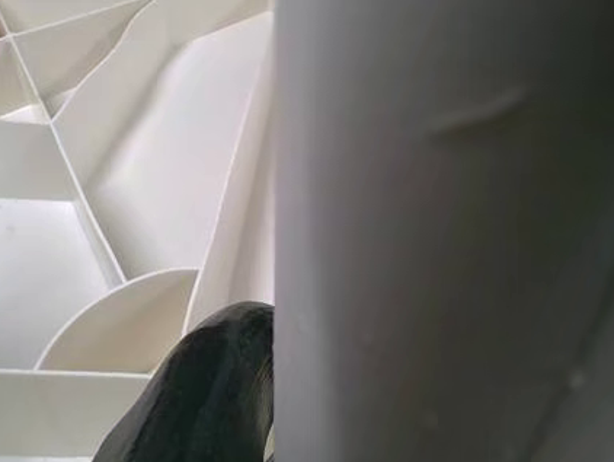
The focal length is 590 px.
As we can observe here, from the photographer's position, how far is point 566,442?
2.33 inches

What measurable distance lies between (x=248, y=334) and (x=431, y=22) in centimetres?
4.5

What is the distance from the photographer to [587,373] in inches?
2.27

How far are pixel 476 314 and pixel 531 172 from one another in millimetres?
14

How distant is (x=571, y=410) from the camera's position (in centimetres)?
5.8

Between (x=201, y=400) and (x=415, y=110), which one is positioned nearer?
(x=415, y=110)

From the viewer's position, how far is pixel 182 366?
2.72 inches

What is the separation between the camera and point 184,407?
6.4cm

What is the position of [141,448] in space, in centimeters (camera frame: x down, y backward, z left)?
(2.2, -6.0, 1.7)

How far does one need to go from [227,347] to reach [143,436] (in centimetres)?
1.5

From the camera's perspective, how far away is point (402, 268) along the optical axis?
0.157ft

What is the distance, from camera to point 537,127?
0.048 m

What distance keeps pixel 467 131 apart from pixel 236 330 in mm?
42

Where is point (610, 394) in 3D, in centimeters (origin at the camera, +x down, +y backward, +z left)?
(1.7, -5.9, -3.2)

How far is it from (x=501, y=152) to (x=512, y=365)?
2.2cm

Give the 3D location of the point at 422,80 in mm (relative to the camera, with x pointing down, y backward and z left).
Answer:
(-11, -45, -9)

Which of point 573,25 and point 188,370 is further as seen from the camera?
point 188,370

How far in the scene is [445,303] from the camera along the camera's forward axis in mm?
53

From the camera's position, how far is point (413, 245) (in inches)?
1.86

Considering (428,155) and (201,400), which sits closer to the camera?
(428,155)
